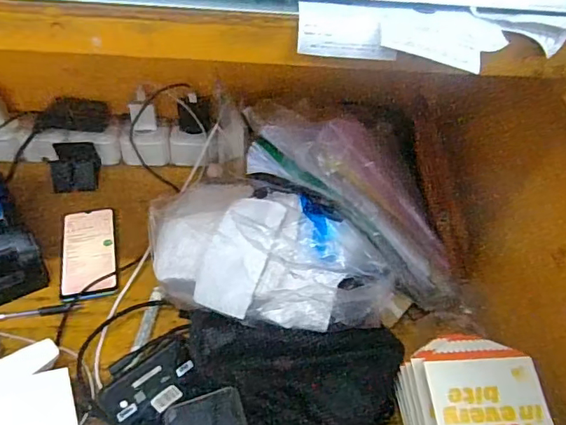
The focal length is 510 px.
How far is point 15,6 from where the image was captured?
38.6cm

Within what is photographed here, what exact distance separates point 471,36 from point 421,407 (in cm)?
34.1

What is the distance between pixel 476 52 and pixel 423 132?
1.093ft

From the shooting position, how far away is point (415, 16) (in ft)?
1.366

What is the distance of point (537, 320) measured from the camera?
1.786ft

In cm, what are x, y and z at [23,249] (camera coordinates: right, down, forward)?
(-33.0, 4.7, 65.2)

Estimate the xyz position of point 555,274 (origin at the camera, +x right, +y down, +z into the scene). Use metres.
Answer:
(0.278, 0.063, 0.523)

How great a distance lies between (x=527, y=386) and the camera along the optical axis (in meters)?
0.486

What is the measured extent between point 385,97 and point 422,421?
0.443 metres

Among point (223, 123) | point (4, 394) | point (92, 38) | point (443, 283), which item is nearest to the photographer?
point (92, 38)

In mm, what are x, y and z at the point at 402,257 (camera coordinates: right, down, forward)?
(147, 56, 632)

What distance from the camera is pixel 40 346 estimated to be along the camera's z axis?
1.920 feet

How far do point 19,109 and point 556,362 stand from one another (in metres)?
0.833

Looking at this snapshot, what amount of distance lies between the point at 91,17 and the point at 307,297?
13.09 inches

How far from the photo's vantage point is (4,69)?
795 mm

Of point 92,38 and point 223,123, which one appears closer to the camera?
point 92,38

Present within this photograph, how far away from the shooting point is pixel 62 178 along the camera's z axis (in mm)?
808

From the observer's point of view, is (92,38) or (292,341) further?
(292,341)

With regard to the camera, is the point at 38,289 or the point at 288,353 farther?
the point at 38,289

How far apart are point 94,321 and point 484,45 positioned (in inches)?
21.04

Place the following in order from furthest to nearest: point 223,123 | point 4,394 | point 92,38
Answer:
point 223,123 → point 4,394 → point 92,38

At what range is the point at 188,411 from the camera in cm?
51.5

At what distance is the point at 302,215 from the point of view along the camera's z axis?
1.917 feet
